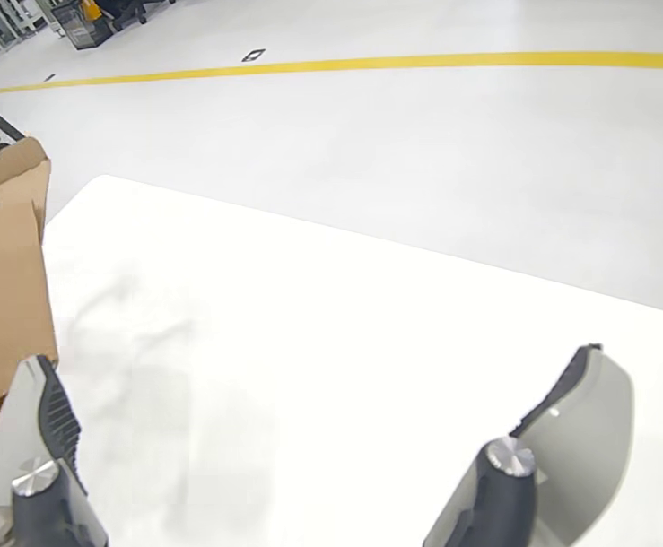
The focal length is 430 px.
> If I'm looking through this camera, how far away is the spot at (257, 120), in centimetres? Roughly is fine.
Approximately 200 centimetres.
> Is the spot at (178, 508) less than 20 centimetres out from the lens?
no
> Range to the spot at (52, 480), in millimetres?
Estimated at 69 millimetres.
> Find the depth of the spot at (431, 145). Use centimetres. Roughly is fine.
About 154 centimetres.
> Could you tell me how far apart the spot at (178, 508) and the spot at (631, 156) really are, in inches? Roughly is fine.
My estimate is 57 inches.
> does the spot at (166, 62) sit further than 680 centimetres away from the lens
no
